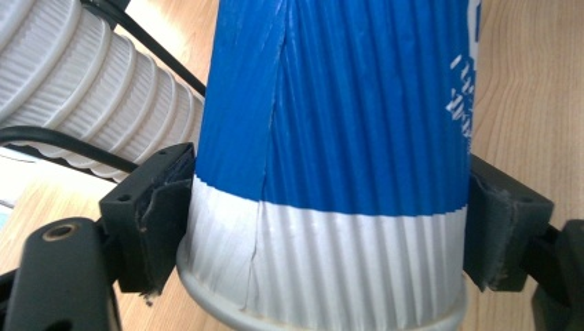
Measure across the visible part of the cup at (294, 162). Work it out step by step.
Real span ≈ 5.5 cm
Edge pixels: (197, 158), (469, 170)
Span in pixels = √((469 - 197)² + (170 - 158)²) = 272 px
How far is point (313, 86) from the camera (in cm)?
4.8
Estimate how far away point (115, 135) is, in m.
0.155
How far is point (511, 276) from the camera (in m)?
0.063
